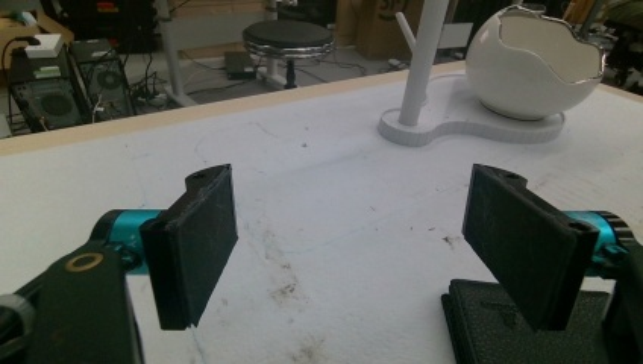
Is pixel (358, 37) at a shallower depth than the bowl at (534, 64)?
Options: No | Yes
No
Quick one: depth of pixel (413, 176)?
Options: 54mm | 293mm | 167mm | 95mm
293mm
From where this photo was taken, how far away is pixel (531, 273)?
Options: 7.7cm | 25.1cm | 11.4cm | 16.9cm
7.7cm
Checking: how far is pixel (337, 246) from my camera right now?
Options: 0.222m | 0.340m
0.222m
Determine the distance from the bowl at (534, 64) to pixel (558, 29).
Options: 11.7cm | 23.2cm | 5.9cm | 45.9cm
11.7cm
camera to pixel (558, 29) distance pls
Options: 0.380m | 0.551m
0.380m
